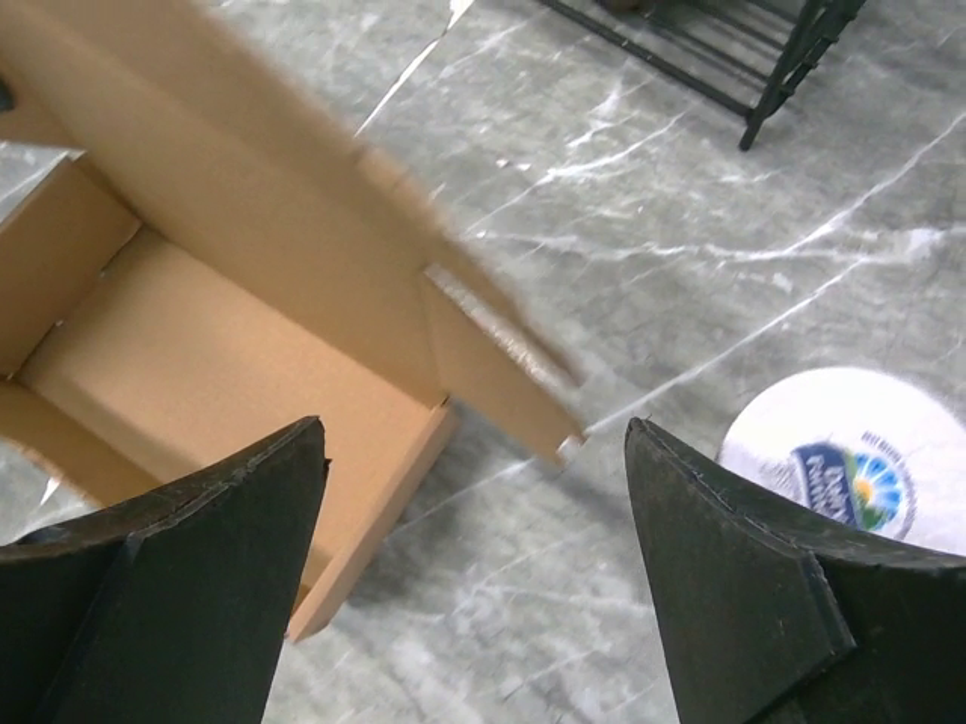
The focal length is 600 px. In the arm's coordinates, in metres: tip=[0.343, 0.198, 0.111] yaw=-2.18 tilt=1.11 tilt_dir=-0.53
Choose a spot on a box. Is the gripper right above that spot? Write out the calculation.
Box: pixel (216, 279)
Spot straight below the gripper: (522, 457)
Gap right in the image ≈ -0.139 m
Gap up in the image ≈ 0.081 m
Image right, in the arm's axes = (cos(yaw), sin(yaw)) = (cos(-2.18), sin(-2.18)) = (-0.572, -0.820)
Image up, in the arm's axes = (-sin(yaw), cos(yaw)) = (0.820, -0.572)
Move = gap right × image right + gap up × image up = -0.139 × (-0.572, -0.820) + 0.081 × (0.820, -0.572) = (0.146, 0.068) m
Target = tip + move = (0.343, 0.198) + (0.146, 0.068) = (0.489, 0.266) m
Distance to move = √(0.146² + 0.068²) = 0.161 m
Lined up (within 0.02 m)? 0.161 ≥ 0.02, so no
